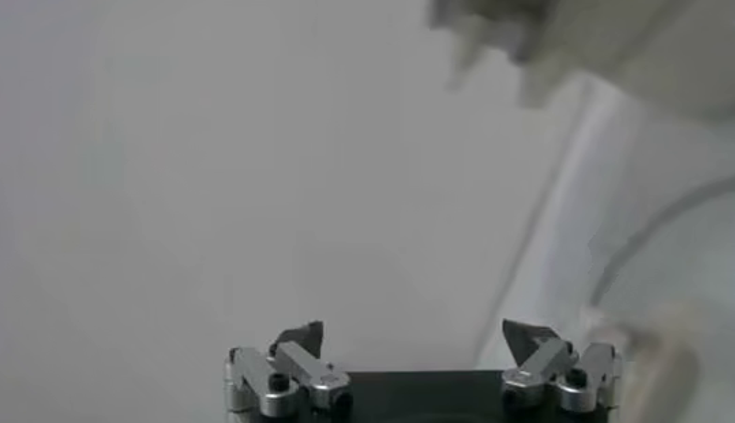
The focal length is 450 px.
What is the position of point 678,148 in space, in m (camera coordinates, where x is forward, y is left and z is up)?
(0.349, -0.252, 0.051)

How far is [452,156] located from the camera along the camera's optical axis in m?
0.668

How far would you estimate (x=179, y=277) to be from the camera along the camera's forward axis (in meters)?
0.773

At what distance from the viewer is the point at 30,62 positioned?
0.728m

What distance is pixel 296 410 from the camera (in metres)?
0.153

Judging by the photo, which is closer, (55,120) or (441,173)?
(441,173)

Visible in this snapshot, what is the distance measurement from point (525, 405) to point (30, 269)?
920mm

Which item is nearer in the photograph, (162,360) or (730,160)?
(730,160)

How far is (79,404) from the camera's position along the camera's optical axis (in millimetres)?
846

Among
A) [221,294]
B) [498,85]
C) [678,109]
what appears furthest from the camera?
[221,294]

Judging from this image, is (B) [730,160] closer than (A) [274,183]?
Yes

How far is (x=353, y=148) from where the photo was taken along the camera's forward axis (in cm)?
69.1

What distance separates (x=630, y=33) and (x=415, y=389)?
241 millimetres

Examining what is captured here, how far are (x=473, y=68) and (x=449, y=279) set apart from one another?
1.040 ft

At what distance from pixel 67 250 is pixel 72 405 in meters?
0.304

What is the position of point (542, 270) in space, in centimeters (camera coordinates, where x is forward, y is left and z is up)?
(55.7, -22.2, -7.6)

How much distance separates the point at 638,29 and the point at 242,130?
0.578 m

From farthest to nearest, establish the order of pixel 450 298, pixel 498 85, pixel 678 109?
1. pixel 450 298
2. pixel 498 85
3. pixel 678 109

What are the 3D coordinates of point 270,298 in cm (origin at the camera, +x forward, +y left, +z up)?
(75.7, 16.2, -14.6)

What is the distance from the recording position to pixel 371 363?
0.745 m

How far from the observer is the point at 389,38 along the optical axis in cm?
65.4

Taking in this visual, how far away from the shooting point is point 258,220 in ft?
2.414

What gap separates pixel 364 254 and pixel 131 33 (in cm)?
48.9
